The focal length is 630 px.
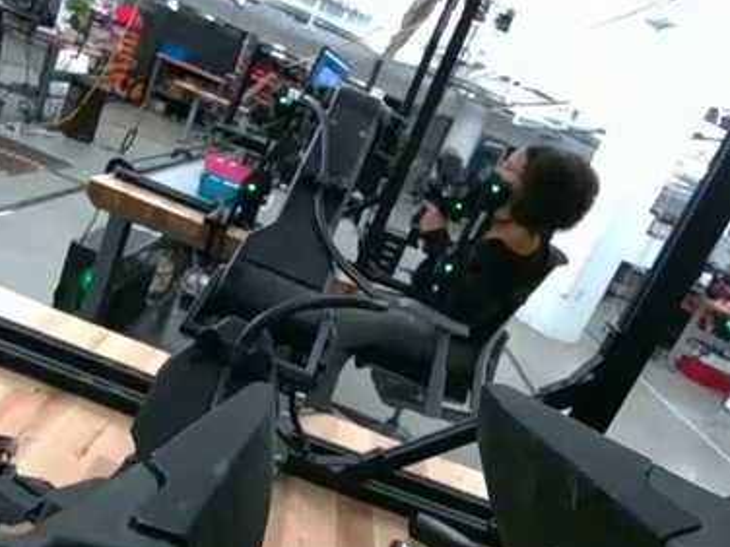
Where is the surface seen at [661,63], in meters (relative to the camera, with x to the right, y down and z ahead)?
(2.182, -1.551, 4.832)

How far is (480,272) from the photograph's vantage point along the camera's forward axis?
1.904 meters

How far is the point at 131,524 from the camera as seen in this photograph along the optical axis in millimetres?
58

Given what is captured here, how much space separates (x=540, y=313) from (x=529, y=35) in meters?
2.187

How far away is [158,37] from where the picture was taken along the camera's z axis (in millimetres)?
4971

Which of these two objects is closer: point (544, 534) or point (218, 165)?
point (544, 534)

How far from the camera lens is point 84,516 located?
0.059 meters

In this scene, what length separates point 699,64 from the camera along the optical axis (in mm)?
4733

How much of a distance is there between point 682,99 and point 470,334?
12.536 ft

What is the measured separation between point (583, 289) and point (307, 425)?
472.2cm

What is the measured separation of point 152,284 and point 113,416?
1.794 m

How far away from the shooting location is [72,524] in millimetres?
57

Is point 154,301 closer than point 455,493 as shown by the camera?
No

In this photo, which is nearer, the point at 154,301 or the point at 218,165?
the point at 218,165

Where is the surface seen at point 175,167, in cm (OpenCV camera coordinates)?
(-67.2, -37.3, 221.2)

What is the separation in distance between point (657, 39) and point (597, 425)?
4897 mm

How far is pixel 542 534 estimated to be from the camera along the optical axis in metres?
0.081

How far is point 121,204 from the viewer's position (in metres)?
1.673

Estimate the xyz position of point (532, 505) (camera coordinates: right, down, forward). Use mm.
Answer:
(22, 31, 84)

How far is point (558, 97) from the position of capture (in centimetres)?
506.8

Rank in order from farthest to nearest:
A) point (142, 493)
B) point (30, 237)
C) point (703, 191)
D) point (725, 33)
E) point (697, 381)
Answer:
point (697, 381) → point (725, 33) → point (30, 237) → point (703, 191) → point (142, 493)

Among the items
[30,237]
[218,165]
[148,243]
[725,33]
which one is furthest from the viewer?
[725,33]

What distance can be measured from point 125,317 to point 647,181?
4206 mm
